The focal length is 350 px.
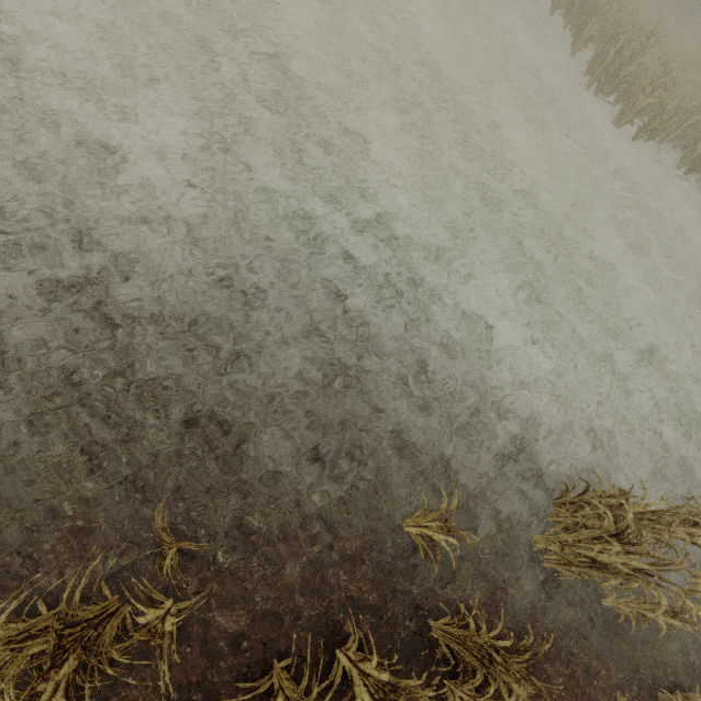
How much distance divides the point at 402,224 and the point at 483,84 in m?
7.98

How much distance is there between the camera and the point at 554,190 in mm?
10213

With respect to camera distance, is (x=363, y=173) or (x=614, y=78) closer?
(x=363, y=173)

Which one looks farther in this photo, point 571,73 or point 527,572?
point 571,73

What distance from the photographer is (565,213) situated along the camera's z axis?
32.4ft

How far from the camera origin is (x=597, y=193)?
1092 cm

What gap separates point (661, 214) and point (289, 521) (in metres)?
14.8

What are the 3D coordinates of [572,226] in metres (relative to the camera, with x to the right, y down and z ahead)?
(6.16, -3.42, 9.74)

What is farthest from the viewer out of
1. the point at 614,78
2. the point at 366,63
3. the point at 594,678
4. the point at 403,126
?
the point at 614,78

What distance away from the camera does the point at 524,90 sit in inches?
483

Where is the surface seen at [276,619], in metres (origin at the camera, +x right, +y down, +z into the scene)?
(-0.84, 3.06, 4.00)

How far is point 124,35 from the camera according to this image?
285 inches

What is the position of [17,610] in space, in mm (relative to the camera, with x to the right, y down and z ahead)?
(-3231, 2518, 3405)

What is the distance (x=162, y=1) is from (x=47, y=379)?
365 inches

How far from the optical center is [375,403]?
5539 millimetres

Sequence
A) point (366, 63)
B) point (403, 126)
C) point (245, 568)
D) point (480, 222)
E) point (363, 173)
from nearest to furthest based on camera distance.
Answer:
point (245, 568), point (363, 173), point (480, 222), point (403, 126), point (366, 63)

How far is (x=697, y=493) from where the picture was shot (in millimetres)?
6992

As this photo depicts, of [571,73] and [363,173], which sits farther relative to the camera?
[571,73]

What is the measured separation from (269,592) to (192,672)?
964 mm

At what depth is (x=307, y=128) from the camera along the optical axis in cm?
786

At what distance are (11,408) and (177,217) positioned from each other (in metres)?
3.53

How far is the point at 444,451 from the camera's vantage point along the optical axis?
5578mm

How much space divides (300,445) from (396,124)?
8.46m
